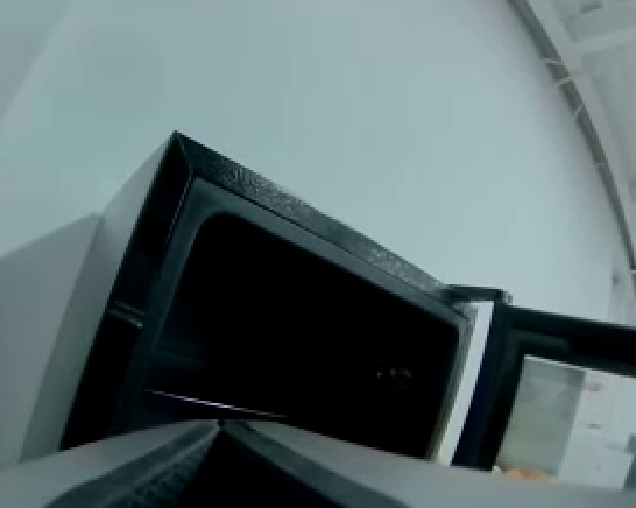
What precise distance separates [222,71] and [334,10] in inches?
14.66

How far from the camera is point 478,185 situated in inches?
44.70

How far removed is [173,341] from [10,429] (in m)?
0.27

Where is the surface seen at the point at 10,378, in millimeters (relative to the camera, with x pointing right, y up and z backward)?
(-396, -177, -337)

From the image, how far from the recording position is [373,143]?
0.80 metres

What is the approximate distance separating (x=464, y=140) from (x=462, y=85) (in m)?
0.20

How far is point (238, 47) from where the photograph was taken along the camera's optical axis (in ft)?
1.89

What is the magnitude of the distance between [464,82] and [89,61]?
3.680 feet

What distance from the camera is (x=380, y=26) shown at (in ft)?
2.77

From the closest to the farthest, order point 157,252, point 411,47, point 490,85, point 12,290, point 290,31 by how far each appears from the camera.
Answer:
point 157,252 < point 12,290 < point 290,31 < point 411,47 < point 490,85

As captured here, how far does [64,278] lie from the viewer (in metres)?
0.39

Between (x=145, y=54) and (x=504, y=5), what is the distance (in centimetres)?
183.4

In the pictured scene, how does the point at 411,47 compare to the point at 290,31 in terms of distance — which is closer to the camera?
the point at 290,31

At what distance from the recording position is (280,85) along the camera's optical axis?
635 mm

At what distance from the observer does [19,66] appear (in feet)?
1.02

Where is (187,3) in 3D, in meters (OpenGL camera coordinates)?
(-0.204, 0.446, -0.505)

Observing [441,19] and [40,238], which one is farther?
[441,19]

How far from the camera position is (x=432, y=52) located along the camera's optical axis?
39.19 inches

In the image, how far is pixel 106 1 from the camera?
410 millimetres

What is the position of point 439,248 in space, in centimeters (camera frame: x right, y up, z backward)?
(32.8, 1.5, -97.4)

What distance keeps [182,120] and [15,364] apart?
1.475 ft

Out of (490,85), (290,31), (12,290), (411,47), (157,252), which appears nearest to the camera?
(157,252)

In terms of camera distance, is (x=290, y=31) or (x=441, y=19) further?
(x=441, y=19)
